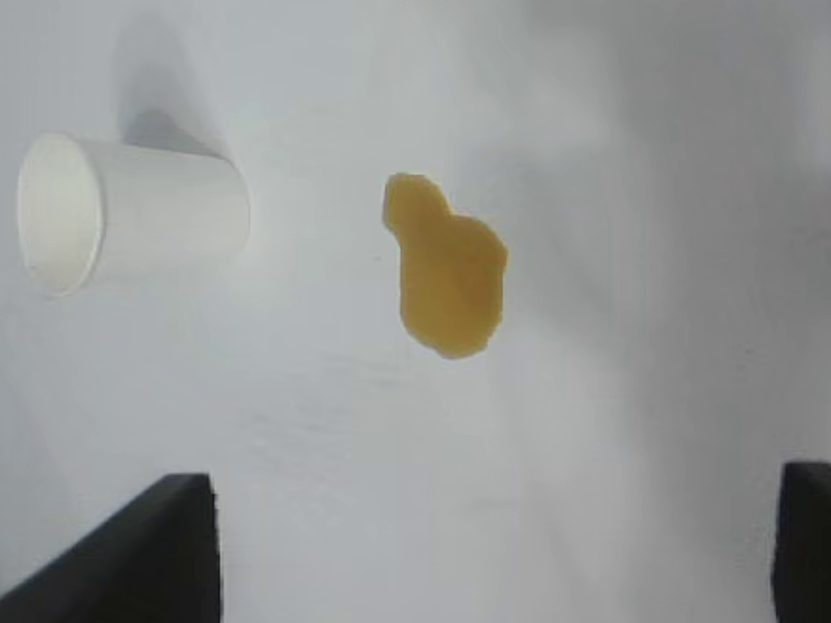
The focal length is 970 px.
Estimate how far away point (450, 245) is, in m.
0.374
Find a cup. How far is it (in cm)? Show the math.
Position in the image: (107, 211)
Edge pixels: (133, 147), (133, 276)
Apparent size = 276 - 147 = 129 px
Actual size ≈ 5.3 cm
Distance from the camera = focal length * actual size / apparent size = 970 * 5.3 / 129 = 39.9 cm
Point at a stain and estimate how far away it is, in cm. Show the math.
Position in the image: (454, 259)
Edge pixels: (436, 184), (468, 356)
Apparent size = sqrt((468 - 436)^2 + (356 - 184)^2) = 175 px
Actual size ≈ 6.8 cm
Distance from the camera = focal length * actual size / apparent size = 970 * 6.8 / 175 = 37.7 cm
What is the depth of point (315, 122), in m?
0.417
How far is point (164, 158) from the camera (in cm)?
41.8
